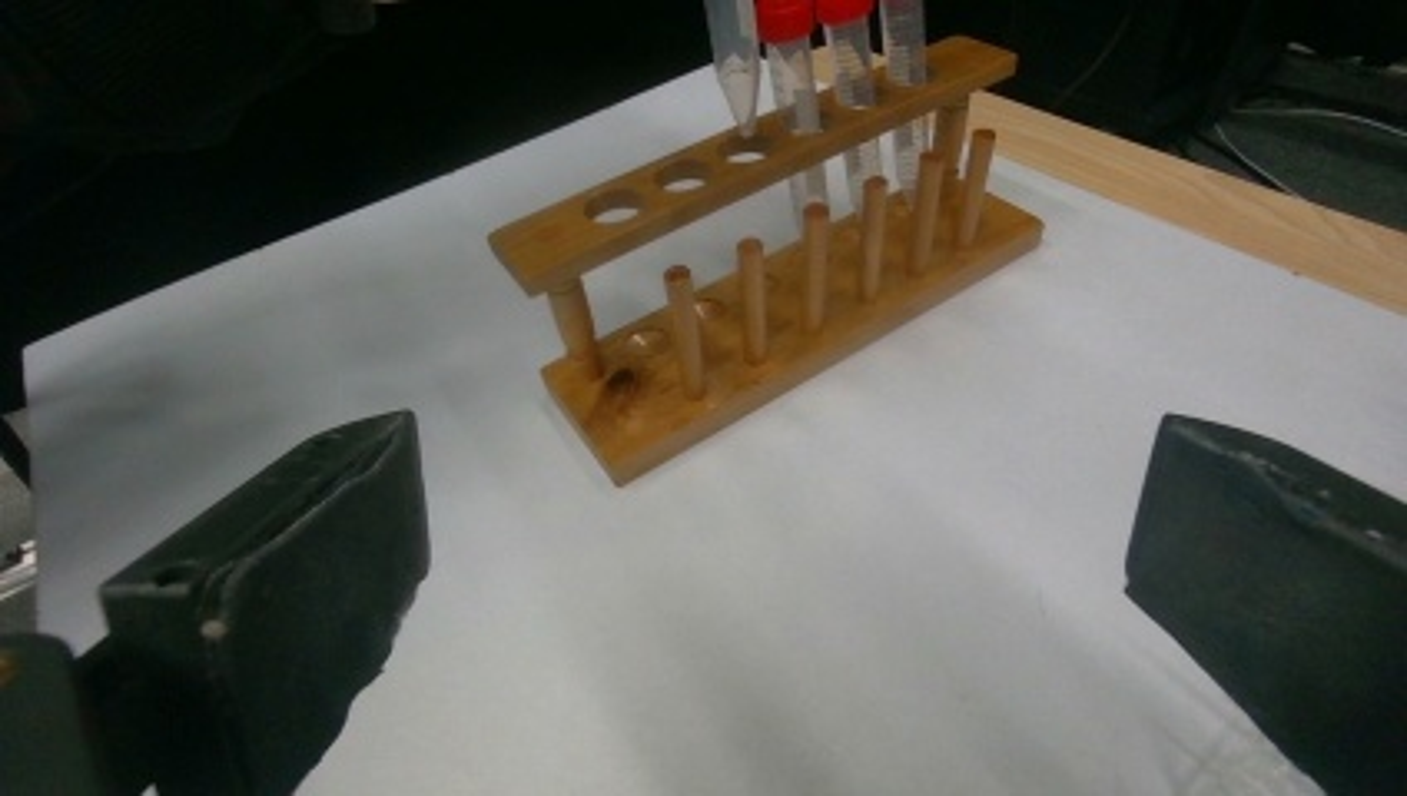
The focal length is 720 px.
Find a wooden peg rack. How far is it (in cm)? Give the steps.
Position in the image: (658, 383)
Opposite edges: (565, 354), (991, 160)
Apparent size = √((991 - 565)² + (354 - 160)²) = 468 px
True size ≈ 19.5 cm
Depth = focal length × true size / apparent size = 720 × 19.5 / 468 = 30.0 cm
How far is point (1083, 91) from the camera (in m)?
1.374
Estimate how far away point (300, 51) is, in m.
0.242
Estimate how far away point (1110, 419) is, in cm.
27.7
